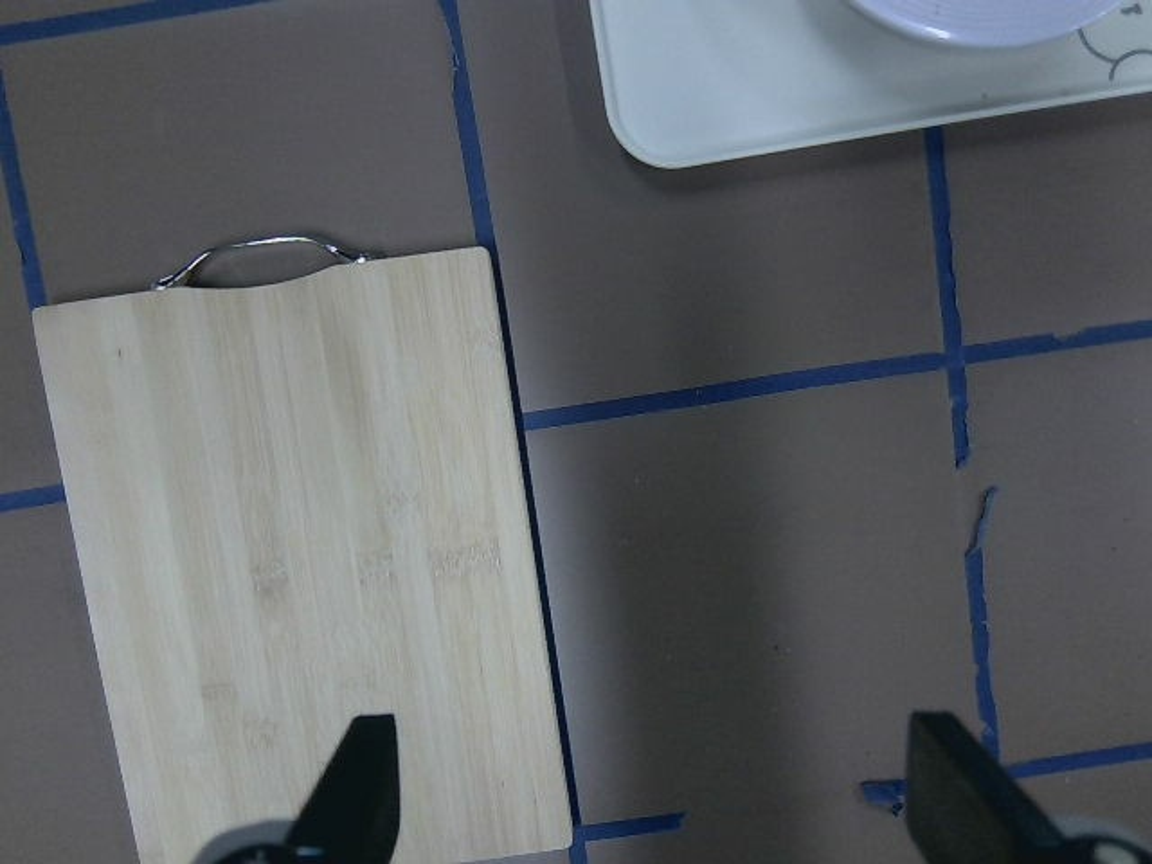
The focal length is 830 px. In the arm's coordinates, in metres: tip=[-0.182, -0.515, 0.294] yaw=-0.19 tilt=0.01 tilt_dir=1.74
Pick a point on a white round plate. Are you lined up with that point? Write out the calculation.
White round plate: pixel (1001, 31)
Spot straight below the gripper: (605, 487)
Error right in the picture ≈ 0.203 m
Error up in the picture ≈ 0.233 m
Picture right, in the arm's axes = (cos(yaw), sin(yaw)) = (cos(-0.19), sin(-0.19)) = (0.982, -0.189)
Picture up, in the arm's axes = (-sin(yaw), cos(yaw)) = (0.189, 0.982)
Move = error right × picture right + error up × picture up = 0.203 × (0.982, -0.189) + 0.233 × (0.189, 0.982) = (0.243, 0.190) m
Target = tip + move = (-0.182, -0.515) + (0.243, 0.190) = (0.061, -0.325) m
Length of the move = √(0.243² + 0.190²) = 0.308 m
Lined up (within 0.02 m)? 0.308 ≥ 0.02, so no
